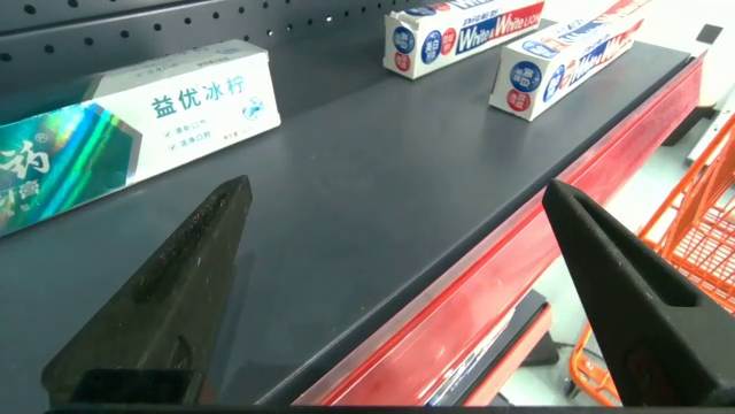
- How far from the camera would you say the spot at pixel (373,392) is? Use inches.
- Somewhere near 6 inches.
